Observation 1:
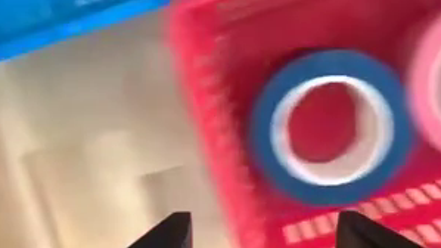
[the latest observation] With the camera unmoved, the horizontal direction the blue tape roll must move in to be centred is left.
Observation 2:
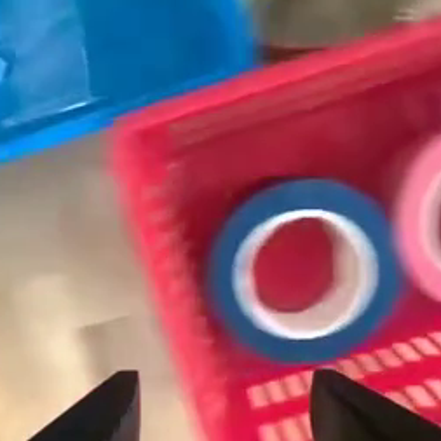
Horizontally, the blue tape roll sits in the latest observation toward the right.
